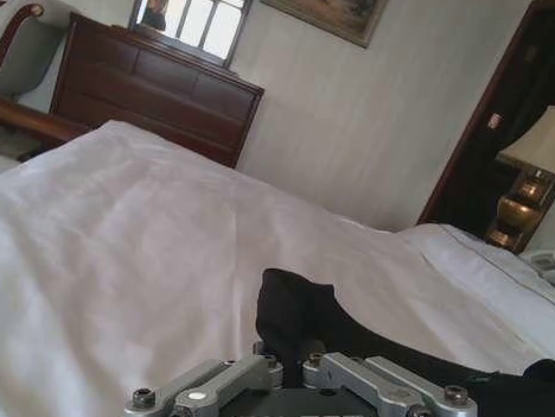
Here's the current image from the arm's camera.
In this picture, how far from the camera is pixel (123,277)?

56.6 centimetres

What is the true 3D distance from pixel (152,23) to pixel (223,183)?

230.3 centimetres

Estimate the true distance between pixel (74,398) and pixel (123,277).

22.9 centimetres

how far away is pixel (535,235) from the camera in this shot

256.3 centimetres

